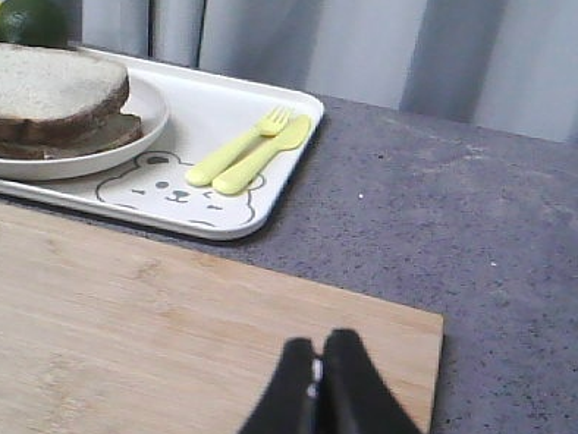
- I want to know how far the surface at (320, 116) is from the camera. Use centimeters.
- Estimated at 66.5 centimeters.
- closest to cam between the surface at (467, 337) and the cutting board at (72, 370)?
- The cutting board at (72, 370) is nearer.
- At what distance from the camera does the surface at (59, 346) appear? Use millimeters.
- The depth is 369 millimeters.
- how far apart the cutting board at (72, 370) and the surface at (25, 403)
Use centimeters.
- About 2.6 centimeters, straight-line.
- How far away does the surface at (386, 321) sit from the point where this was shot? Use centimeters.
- Estimated at 41.0 centimeters.
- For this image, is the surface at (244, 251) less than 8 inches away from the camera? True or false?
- False
